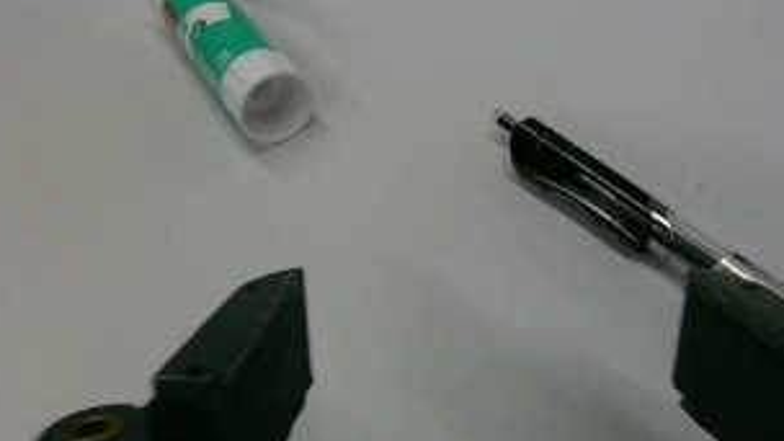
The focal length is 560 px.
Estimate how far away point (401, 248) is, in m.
0.16
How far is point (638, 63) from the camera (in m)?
0.18
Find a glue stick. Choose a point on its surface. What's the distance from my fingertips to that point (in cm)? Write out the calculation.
Where the fingertips would meet: at (487, 297), depth ≈ 11.2 cm
Glue stick: at (256, 78), depth ≈ 16.6 cm
Forward = object depth - fingertip depth = 16.6 - 11.2 = 5.4 cm
Right of the fingertips ≈ -6.4 cm
Down from the fingertips ≈ -6.2 cm
Straight-line distance = √(forward² + right² + down²) = √(5.4² + (-6.4)² + (-6.2)²) = 10.4 cm
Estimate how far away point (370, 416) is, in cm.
13.3
